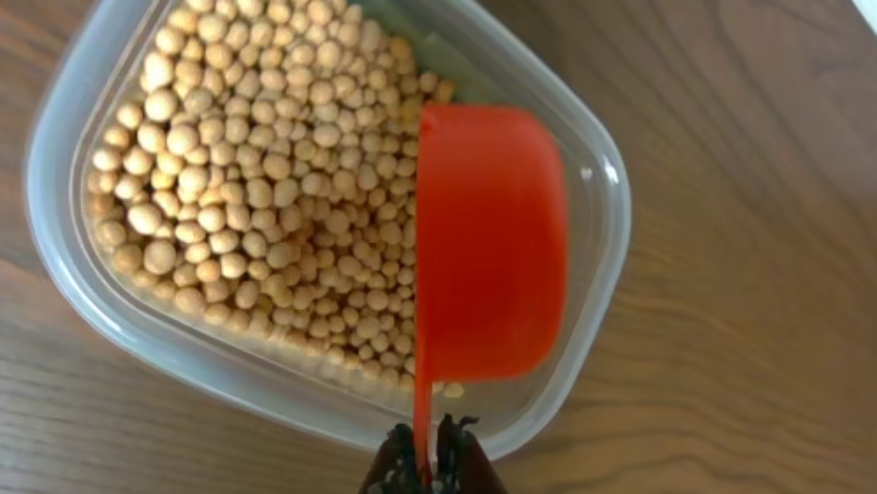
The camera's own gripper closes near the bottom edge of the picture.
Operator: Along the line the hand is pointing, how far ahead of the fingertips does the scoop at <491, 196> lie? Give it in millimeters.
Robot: 28 millimeters more.
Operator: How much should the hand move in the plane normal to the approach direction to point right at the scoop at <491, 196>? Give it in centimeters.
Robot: Shift 1.4 centimeters right and 4.1 centimeters up.
